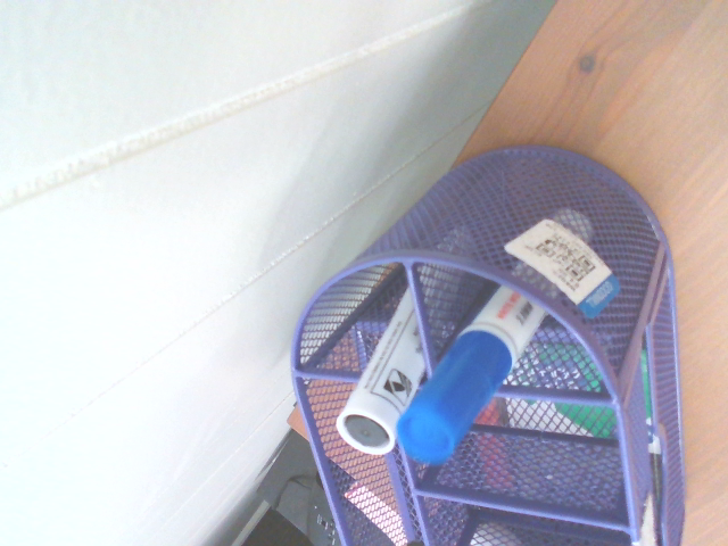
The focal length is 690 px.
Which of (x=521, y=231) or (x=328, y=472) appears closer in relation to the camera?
(x=521, y=231)

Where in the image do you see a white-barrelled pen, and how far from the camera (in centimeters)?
[380,393], 18.8 centimeters

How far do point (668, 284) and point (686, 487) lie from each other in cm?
10.4

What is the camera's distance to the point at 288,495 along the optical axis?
0.935 meters

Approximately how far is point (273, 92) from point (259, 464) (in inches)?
29.66

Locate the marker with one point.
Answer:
(455, 387)

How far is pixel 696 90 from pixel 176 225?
17.6 cm

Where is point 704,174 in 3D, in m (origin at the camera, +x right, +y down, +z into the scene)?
(0.119, -0.032, 0.244)

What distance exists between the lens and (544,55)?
0.250 metres

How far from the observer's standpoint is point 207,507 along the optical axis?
67.9 centimetres

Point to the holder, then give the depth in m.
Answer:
[501,159], 0.255 m

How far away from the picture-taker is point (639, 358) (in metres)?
0.202

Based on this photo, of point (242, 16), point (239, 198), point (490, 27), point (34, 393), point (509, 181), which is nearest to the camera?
point (242, 16)

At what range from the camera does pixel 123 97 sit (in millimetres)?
119

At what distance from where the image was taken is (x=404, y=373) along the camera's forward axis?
0.196 m

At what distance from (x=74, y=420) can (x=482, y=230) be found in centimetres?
13.1

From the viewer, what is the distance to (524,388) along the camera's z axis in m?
0.192

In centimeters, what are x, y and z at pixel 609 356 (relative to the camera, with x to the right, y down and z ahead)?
(6.5, 2.4, 18.5)

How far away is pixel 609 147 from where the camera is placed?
0.254 m

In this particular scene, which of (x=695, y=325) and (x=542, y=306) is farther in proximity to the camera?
(x=695, y=325)
